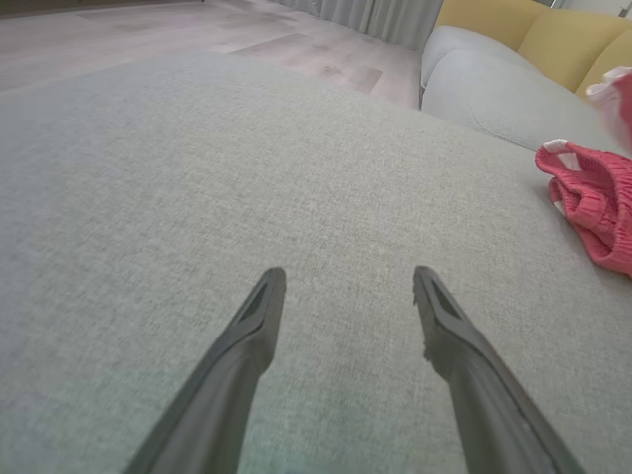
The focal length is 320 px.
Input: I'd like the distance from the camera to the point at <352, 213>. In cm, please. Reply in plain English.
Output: The depth is 19.8 cm.
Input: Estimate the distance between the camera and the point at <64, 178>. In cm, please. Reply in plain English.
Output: About 18.3 cm from the camera.
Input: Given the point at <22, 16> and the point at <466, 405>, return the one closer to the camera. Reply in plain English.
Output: The point at <466, 405> is closer to the camera.
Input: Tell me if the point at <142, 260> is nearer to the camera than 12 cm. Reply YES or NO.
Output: NO.
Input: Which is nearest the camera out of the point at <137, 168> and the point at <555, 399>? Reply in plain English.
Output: The point at <555, 399> is closer.
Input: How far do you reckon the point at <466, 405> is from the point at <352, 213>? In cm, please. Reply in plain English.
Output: It's about 14.3 cm.
